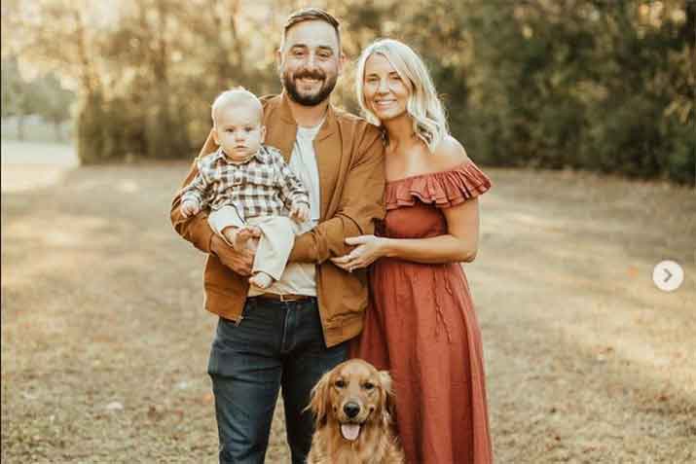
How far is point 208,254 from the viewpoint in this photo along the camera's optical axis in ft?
11.4

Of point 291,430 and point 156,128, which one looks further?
point 156,128

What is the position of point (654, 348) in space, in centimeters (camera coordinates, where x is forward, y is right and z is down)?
(698, 264, 101)

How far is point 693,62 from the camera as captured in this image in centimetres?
1622

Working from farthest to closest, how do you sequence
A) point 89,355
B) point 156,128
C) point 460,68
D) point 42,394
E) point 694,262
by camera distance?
point 156,128 > point 460,68 > point 694,262 > point 89,355 > point 42,394

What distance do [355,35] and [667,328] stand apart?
69.4 ft

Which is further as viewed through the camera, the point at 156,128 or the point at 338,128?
the point at 156,128

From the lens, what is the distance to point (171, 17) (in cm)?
3172

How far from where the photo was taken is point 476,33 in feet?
71.6

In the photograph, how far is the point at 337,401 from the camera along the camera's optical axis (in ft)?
11.2

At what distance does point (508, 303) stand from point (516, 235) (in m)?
4.34

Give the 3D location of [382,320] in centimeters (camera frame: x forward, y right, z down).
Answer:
(366, 15, 40)

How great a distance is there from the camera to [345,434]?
346cm

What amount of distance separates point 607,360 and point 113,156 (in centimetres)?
2811

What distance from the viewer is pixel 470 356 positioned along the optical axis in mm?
3586

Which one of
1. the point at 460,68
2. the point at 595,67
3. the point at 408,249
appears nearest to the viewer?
the point at 408,249

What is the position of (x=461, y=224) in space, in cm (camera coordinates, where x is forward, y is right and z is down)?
(353, 50, -3)

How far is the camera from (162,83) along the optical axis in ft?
104

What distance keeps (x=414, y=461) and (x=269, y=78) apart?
86.7ft

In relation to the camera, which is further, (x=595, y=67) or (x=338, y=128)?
(x=595, y=67)

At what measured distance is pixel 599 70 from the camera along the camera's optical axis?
61.2 ft

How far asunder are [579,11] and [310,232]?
59.7 feet

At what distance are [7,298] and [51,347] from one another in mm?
2553
